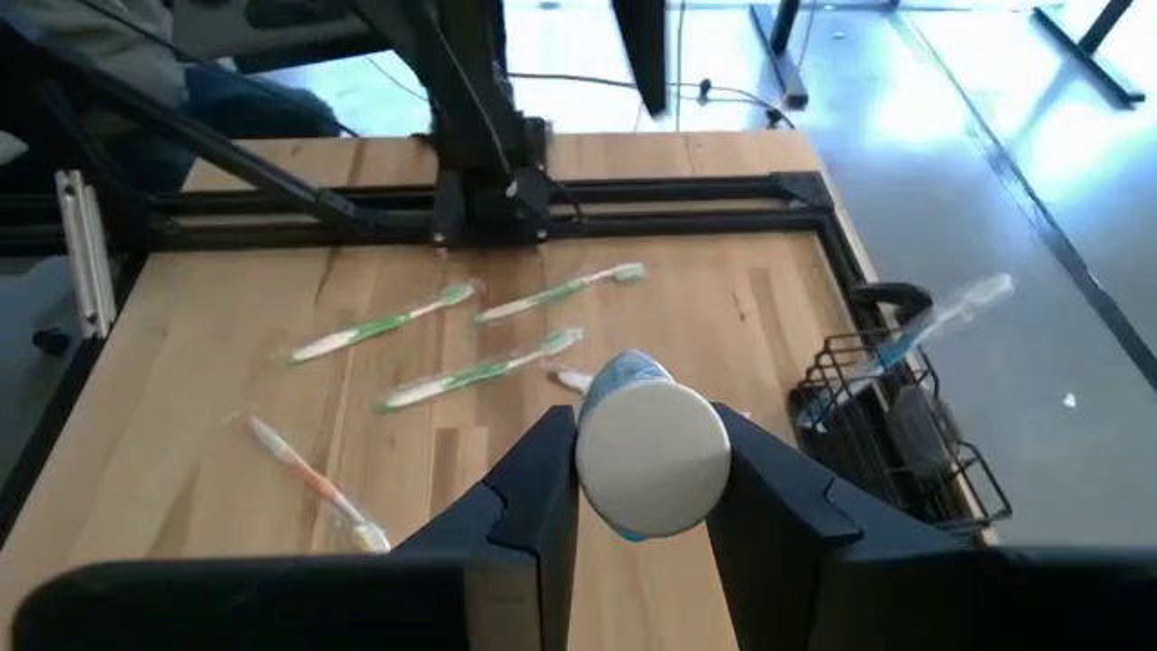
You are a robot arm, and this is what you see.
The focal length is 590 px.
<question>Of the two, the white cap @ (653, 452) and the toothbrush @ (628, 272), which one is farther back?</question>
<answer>the toothbrush</answer>
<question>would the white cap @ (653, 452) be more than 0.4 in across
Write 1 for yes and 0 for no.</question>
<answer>1</answer>
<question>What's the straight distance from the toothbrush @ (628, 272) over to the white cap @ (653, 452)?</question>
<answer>540 mm</answer>
